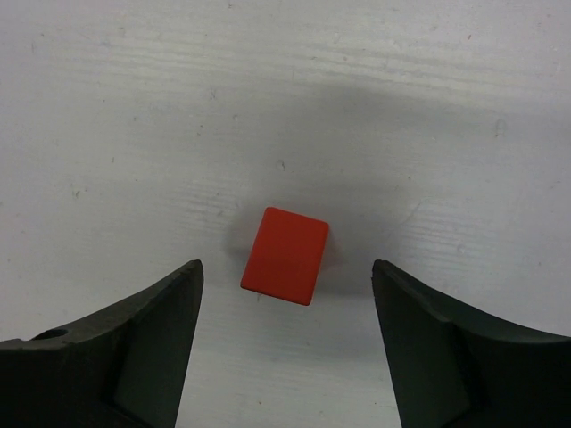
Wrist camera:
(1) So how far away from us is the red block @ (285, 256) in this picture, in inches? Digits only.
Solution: 5.8
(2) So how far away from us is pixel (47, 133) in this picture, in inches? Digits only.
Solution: 6.1
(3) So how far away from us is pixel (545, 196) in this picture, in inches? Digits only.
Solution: 5.3
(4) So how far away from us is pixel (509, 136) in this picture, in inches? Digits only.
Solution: 5.1
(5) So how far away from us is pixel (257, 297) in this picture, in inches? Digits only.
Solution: 6.6
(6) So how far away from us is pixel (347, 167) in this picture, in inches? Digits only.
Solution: 5.6
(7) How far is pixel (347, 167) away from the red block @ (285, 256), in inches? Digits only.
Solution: 1.8
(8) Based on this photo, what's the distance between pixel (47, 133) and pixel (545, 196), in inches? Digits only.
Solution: 8.3
